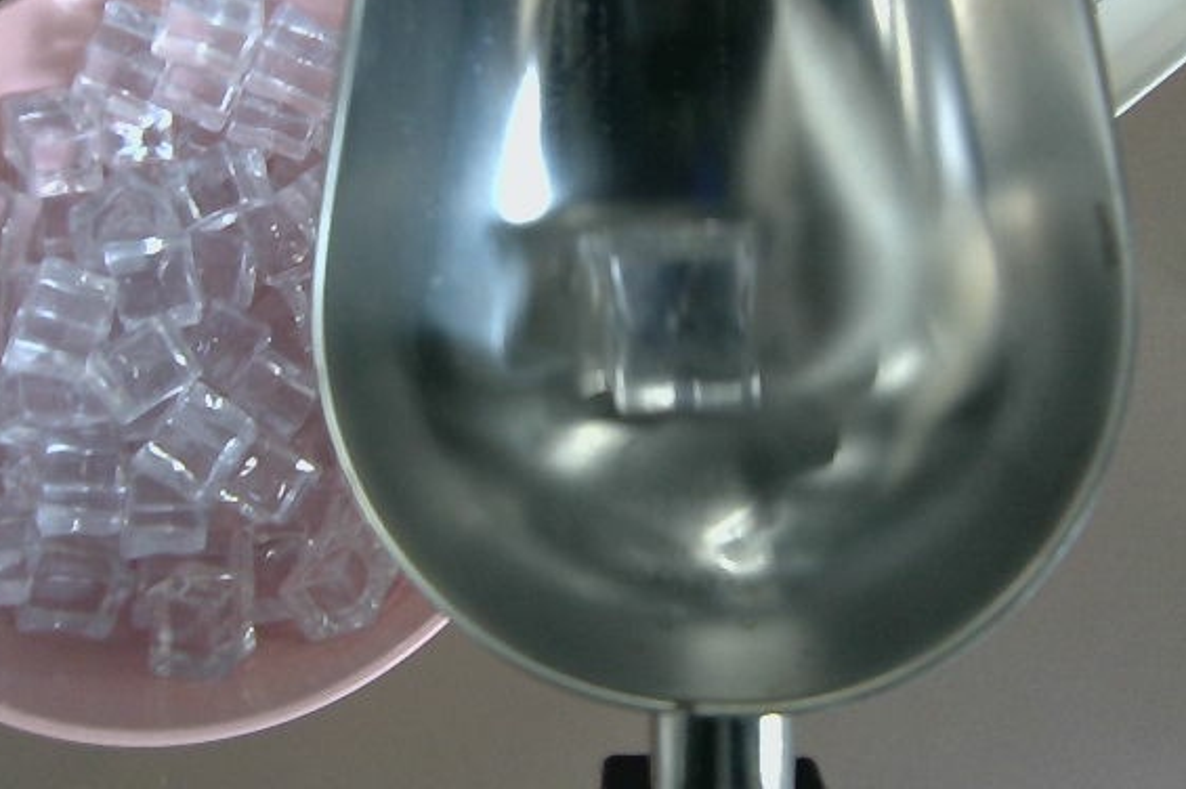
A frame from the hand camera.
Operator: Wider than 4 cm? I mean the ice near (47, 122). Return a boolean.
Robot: false
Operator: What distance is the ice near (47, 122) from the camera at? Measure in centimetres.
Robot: 26.6 cm
